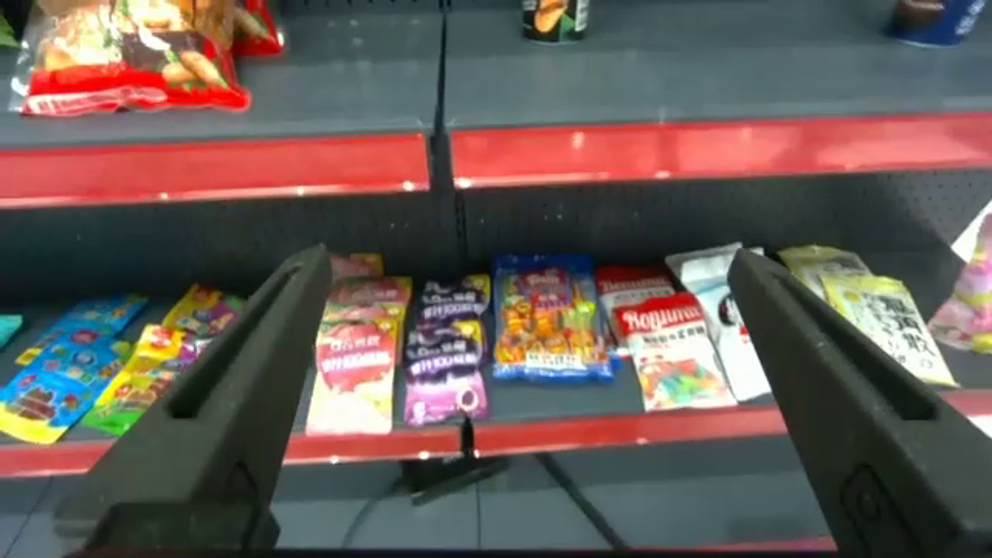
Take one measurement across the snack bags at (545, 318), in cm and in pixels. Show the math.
Actual span ≈ 15.2 cm
Opposite edges: (493, 318), (600, 318)
Apparent span = 600 − 493 = 107 px
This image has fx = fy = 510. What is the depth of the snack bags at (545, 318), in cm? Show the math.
Distance from the camera = focal length × actual span ÷ apparent span = 510 × 15.2 ÷ 107 = 72.4 cm
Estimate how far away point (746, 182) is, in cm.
77.0
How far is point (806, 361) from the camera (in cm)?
9.7
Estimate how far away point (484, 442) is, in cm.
65.5
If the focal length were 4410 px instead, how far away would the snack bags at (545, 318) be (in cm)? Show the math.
Distance from the camera = focal length × actual span ÷ apparent span = 4410 × 15.2 ÷ 107 = 626.5 cm
